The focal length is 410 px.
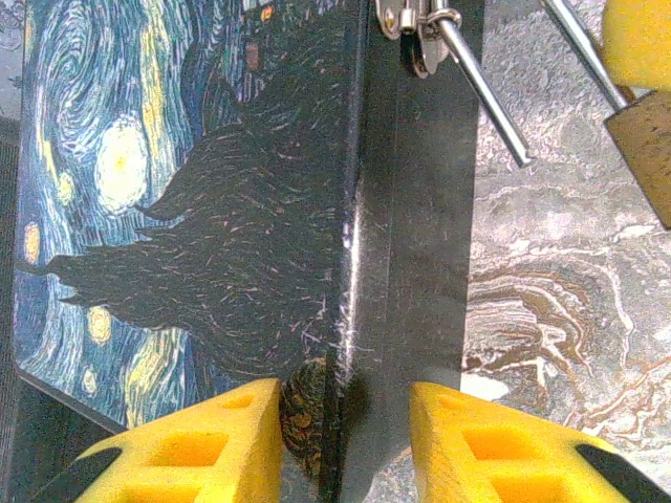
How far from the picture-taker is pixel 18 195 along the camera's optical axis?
0.576 feet

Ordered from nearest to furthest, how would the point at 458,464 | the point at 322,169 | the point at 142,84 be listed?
the point at 458,464, the point at 322,169, the point at 142,84

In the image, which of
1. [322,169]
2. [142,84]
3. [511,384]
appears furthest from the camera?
[511,384]

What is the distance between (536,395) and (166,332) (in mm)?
120

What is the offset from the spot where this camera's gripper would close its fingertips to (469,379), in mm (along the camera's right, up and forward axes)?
(46, -12, 58)

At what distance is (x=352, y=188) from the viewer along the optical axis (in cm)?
7.7

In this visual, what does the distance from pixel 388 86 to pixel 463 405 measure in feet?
0.208

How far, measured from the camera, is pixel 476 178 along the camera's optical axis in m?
0.150

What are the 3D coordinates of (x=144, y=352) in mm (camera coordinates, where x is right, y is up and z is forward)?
(-57, -29, 118)

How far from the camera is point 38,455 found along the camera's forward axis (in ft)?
0.734

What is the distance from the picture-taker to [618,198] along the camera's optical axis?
0.413ft

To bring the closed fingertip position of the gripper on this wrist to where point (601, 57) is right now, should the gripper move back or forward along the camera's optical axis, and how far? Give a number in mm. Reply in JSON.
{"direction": "back", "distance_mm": 18}

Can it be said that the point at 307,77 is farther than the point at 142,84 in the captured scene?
No

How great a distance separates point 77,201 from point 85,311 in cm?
3.9

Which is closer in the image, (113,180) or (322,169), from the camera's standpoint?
(322,169)

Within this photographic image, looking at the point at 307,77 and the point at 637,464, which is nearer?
the point at 307,77

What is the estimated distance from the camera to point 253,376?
0.092 m

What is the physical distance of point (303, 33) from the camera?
83 millimetres

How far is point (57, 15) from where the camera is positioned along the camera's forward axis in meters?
0.157

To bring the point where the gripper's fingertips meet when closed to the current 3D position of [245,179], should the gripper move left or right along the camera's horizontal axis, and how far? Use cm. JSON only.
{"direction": "left", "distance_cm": 2.3}

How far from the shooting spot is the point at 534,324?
0.455 ft

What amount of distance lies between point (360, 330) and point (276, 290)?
2.0 centimetres

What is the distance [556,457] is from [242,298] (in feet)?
0.220

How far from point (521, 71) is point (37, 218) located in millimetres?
192

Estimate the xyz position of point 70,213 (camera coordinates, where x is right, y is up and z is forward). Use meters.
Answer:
(-0.097, 0.014, 0.147)

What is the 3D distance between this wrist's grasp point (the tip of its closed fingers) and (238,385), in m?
0.025

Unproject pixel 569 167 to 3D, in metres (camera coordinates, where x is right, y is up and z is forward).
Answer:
(0.075, 0.028, 0.133)
